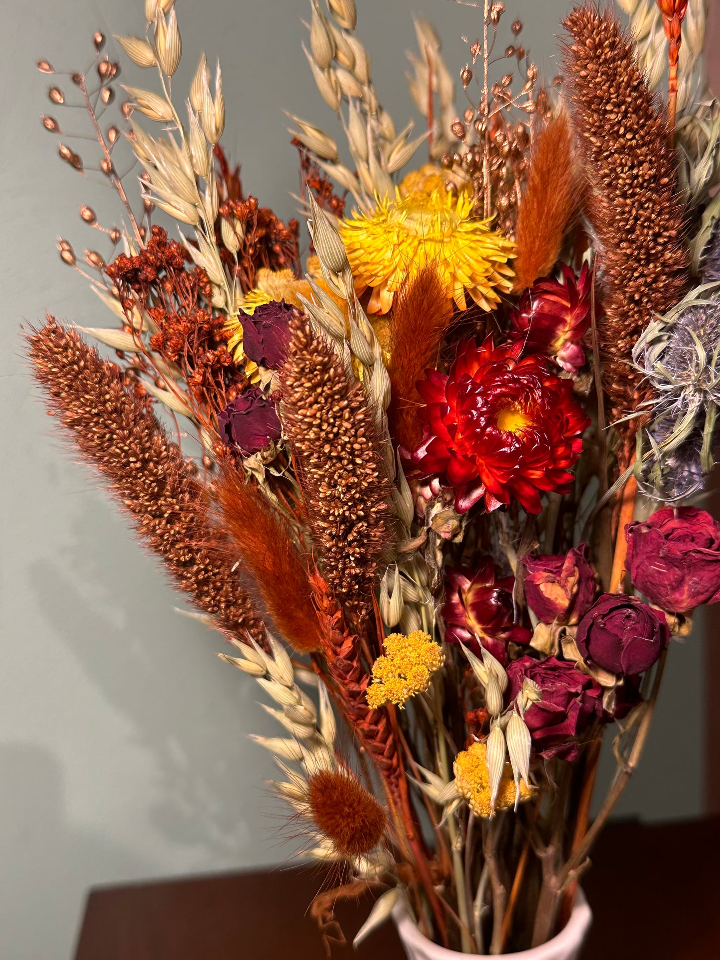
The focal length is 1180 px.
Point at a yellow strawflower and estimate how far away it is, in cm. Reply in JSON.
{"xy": [426, 244], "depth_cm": 34.1}
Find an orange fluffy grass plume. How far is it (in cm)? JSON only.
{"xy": [271, 560], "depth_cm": 33.5}
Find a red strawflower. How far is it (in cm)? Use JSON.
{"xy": [498, 426], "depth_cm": 33.1}
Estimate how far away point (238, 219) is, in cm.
38.0
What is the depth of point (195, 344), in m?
0.361
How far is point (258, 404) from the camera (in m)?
0.339
